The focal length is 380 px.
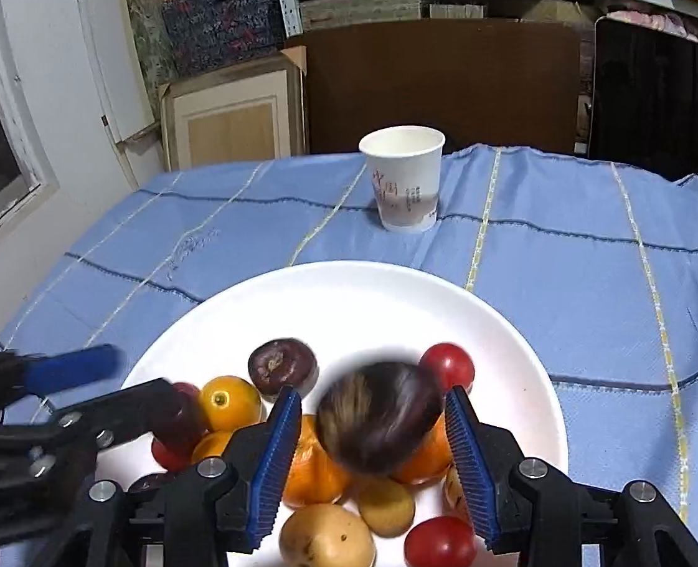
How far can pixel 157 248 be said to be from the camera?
409 millimetres

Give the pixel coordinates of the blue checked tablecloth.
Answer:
(652, 279)

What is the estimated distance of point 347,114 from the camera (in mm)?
1126

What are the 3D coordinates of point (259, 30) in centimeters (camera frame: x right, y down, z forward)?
(-33.3, -89.8, 112.5)

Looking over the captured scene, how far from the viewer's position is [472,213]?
0.352m

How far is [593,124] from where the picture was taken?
0.838 metres

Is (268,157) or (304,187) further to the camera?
(268,157)

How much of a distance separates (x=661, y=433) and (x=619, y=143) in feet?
3.233

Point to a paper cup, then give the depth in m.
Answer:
[405, 178], 0.303 m

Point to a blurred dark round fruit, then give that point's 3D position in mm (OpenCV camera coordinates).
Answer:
(378,419), at (8, 39, 104)

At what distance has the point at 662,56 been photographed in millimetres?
593

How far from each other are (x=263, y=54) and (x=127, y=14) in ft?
2.044

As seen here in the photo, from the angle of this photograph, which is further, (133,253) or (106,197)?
(106,197)

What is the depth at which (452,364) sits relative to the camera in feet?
0.634

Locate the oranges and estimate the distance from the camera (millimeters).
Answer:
[311,472], 152 millimeters

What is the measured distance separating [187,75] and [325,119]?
0.704 meters

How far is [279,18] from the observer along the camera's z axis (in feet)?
3.530

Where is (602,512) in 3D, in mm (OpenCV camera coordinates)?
(53, 48, 57)

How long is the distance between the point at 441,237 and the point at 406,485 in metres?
0.224

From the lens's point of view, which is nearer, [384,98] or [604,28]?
[604,28]

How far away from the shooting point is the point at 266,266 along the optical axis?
343mm
